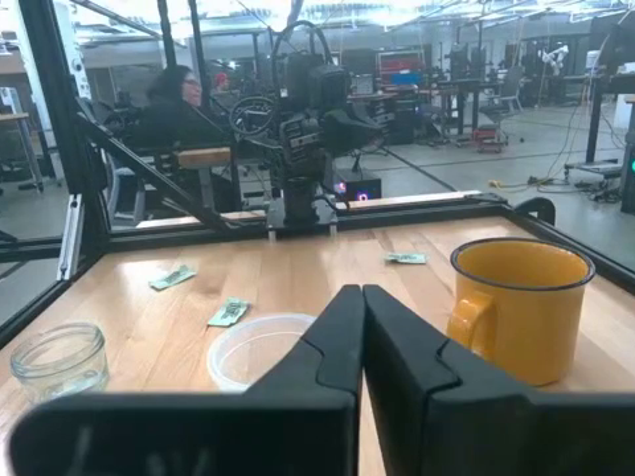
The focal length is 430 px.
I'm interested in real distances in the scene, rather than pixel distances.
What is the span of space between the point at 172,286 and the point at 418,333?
0.567 metres

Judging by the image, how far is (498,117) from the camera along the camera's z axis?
4745mm

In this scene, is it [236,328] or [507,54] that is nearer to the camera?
[236,328]

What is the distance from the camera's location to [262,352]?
38.1 centimetres

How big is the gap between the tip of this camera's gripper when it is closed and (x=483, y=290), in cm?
24.8

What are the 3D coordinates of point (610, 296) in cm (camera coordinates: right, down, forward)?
(33.0, 6.6, 47.1)

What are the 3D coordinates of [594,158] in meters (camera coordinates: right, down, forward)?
(2.696, -0.779, 4.082)

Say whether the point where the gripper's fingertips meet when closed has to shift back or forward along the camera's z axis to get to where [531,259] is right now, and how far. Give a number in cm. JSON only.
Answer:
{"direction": "forward", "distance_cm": 28.8}

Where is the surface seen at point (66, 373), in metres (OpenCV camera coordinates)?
(-0.212, 0.115, 0.363)

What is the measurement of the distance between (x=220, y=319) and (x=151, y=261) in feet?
0.860

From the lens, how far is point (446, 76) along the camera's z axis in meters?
4.645

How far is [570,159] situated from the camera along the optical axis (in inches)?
167.14

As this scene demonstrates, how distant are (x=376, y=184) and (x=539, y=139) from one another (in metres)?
2.949

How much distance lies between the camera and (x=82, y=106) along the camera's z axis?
67.6cm

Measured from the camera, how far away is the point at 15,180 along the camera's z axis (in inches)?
175.38

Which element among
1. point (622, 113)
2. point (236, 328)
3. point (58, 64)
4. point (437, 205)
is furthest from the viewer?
point (622, 113)

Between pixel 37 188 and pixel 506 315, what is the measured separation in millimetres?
5343

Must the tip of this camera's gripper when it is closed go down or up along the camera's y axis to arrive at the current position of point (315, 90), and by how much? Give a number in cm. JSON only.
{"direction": "up", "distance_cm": 22.4}

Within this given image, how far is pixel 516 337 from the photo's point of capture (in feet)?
1.073

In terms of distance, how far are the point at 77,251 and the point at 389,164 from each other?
158.54 inches

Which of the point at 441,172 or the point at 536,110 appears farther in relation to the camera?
the point at 536,110

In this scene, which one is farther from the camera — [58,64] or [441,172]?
[441,172]

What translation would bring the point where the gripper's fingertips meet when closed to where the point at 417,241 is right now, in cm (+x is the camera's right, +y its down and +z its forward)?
(14.8, -1.4, 57.5)

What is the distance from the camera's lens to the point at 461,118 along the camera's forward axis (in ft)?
15.676

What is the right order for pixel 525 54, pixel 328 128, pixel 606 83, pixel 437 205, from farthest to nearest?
pixel 525 54, pixel 606 83, pixel 437 205, pixel 328 128

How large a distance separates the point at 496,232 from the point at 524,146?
4722mm

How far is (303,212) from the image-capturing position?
75.9 centimetres
